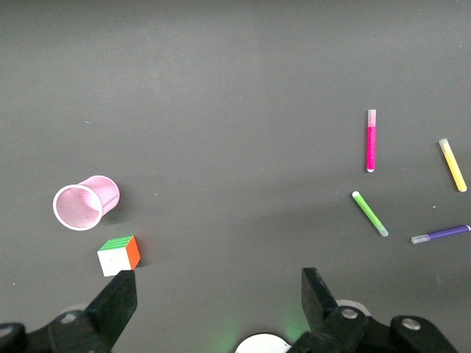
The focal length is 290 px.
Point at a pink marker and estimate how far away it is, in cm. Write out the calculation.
Pixel: (372, 113)
Edges: (371, 109), (371, 171)
Apparent size = 171 - 109 = 62 px
True size ≈ 13.0 cm
Depth = focal length × true size / apparent size = 290 × 13.0 / 62 = 60.8 cm
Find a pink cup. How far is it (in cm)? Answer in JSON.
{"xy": [81, 204], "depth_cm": 58.5}
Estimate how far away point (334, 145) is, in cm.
60.7
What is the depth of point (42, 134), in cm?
58.9
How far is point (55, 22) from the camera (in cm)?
54.1
